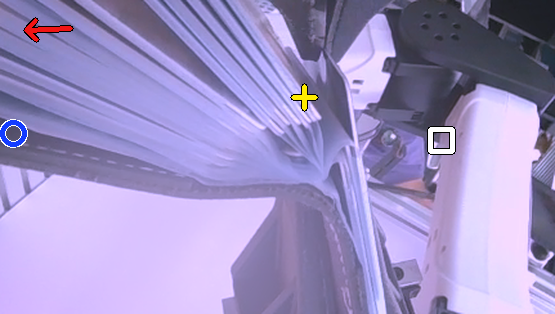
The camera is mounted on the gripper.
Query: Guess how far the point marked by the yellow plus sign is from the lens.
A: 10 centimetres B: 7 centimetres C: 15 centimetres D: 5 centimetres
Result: A: 10 centimetres
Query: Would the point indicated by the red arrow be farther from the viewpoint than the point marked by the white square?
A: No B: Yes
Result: A: No
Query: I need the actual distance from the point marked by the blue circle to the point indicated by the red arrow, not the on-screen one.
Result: 2 centimetres.
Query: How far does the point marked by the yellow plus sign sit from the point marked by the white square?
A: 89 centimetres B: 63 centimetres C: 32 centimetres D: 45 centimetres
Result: C: 32 centimetres
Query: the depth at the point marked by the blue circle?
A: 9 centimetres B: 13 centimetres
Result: A: 9 centimetres
